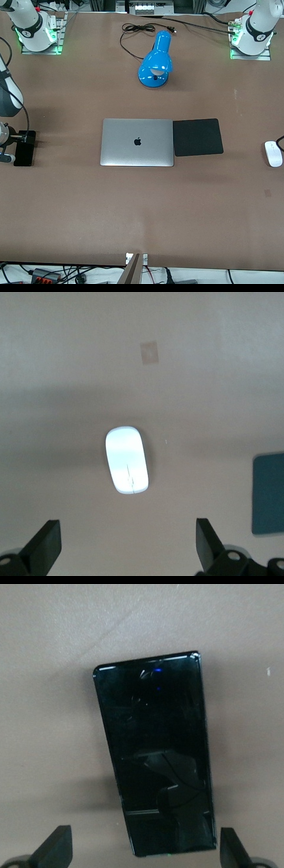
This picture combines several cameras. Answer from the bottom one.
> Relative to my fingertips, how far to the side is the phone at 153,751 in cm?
0.3 right
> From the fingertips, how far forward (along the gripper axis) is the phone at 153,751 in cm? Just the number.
2.1
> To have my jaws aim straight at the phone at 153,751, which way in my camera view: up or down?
up
